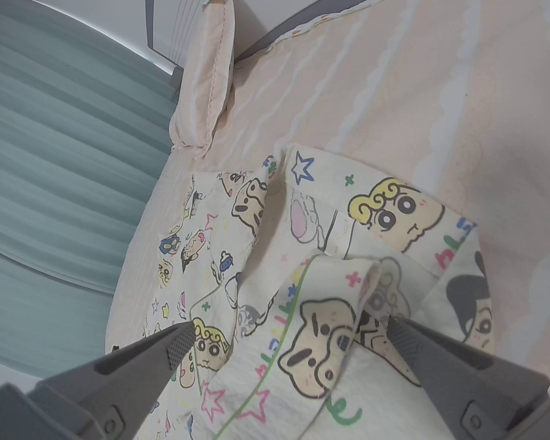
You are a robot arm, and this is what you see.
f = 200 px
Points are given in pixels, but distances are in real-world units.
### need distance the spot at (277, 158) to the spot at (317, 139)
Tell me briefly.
Close to 4.6 cm.

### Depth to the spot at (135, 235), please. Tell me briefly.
Looks like 110.9 cm.

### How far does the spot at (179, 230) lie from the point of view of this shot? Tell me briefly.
33.9 cm from the camera.

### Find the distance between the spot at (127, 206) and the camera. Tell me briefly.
The spot at (127, 206) sits about 134.3 cm away.

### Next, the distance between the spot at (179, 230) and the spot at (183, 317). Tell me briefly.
The distance is about 15.5 cm.

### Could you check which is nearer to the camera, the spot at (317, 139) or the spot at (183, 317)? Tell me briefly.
The spot at (317, 139), I think.

